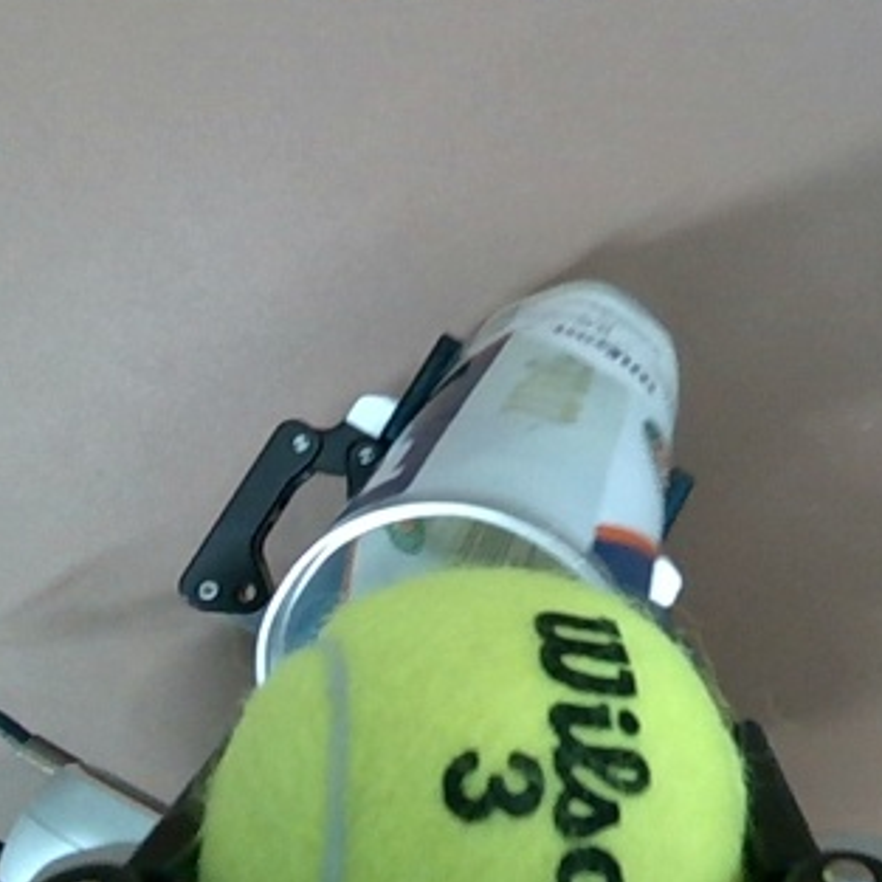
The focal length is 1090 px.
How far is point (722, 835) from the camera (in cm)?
11.0
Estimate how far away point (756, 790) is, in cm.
13.2
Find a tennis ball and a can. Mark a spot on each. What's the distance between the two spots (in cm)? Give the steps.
Tennis ball: at (477, 807), depth ~ 10.0 cm
Can: at (533, 460), depth ~ 23.0 cm
Gap across the image ~ 2.1 cm
Depth gap = 23.0 - 10.0 = 13.0 cm
Distance = sqrt(gap across the image**2 + depth gap**2) = sqrt(2.1**2 + 13.0**2) = 13.2 cm
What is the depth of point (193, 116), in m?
0.397
